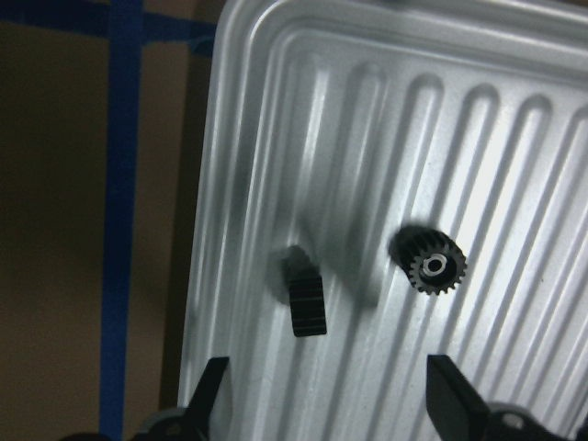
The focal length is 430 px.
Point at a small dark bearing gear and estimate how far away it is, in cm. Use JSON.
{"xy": [432, 261], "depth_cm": 15.4}
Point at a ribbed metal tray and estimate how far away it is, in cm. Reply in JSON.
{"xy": [366, 118], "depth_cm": 14.5}
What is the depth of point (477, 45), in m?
0.140
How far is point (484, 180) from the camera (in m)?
0.155
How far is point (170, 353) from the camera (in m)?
0.173
